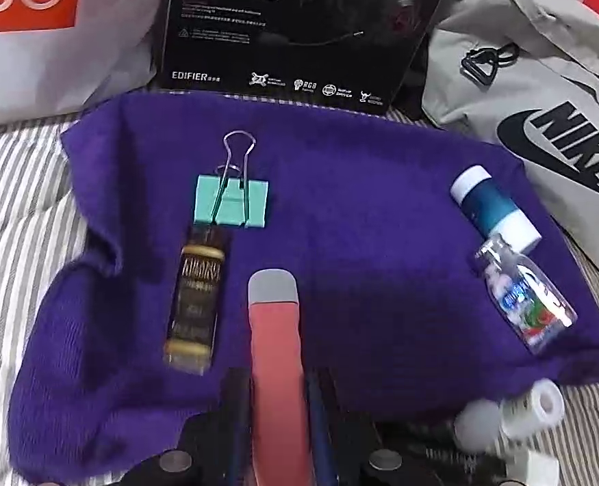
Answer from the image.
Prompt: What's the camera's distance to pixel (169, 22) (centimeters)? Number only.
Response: 27.5

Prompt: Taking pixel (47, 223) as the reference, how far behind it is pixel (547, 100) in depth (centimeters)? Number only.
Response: 9.0

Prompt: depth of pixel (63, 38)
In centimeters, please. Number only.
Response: 20.4

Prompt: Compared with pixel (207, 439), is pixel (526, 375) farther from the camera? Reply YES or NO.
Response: YES.

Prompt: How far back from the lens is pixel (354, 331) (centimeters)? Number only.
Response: 22.1

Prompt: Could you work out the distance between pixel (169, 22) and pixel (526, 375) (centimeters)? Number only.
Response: 33.3

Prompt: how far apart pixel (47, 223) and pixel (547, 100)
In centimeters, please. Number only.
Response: 39.2

